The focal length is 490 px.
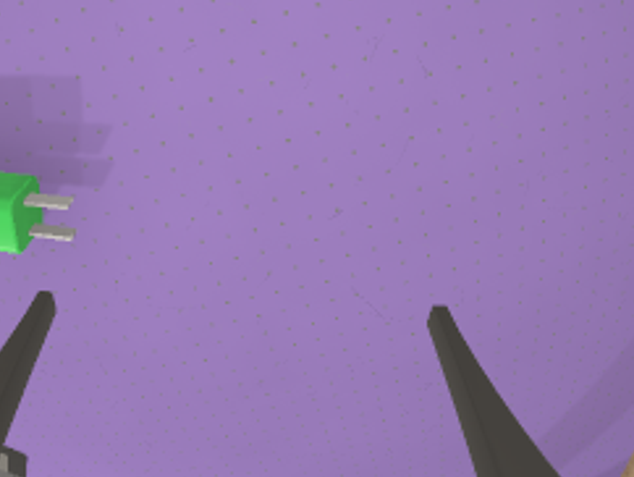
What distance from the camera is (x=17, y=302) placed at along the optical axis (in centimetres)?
19.0

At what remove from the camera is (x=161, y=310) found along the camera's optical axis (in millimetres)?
196

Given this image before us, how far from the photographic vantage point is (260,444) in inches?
9.97

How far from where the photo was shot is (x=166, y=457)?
0.259m

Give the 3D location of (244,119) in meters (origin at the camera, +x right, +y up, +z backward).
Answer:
(-0.023, 0.038, -0.154)

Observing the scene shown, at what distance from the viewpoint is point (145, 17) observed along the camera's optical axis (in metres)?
0.133

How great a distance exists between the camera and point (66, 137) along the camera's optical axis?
0.152 metres

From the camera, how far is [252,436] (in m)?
0.249

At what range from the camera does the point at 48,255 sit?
17.8cm

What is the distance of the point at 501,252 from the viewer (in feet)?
0.639

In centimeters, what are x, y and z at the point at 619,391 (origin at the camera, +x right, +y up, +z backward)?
(19.5, -10.5, -27.1)
